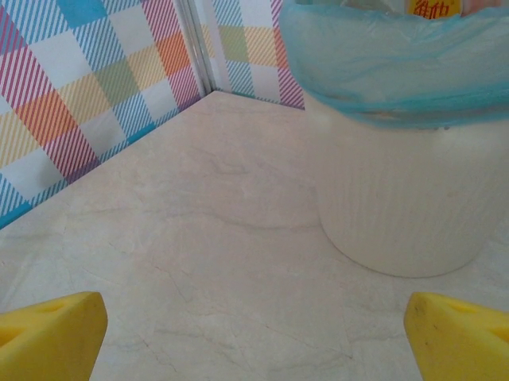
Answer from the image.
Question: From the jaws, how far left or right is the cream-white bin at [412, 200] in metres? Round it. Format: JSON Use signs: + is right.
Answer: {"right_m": 0.15}

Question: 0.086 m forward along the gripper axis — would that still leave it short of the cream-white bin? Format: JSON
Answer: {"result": true}

